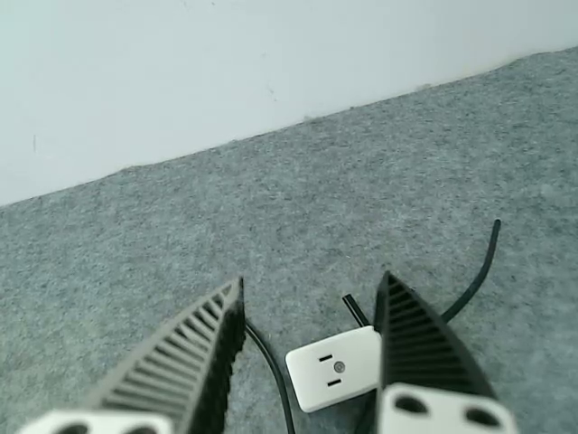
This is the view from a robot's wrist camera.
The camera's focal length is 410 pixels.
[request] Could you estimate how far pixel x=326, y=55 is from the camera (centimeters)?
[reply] around 37.5 centimeters
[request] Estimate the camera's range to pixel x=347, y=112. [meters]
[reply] around 0.408 meters
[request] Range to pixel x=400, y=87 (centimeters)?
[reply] around 41.0 centimeters
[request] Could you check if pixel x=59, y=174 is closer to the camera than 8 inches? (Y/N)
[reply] N
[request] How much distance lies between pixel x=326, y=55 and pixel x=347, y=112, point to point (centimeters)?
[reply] around 6.0 centimeters
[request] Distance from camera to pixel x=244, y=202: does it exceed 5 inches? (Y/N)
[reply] Y
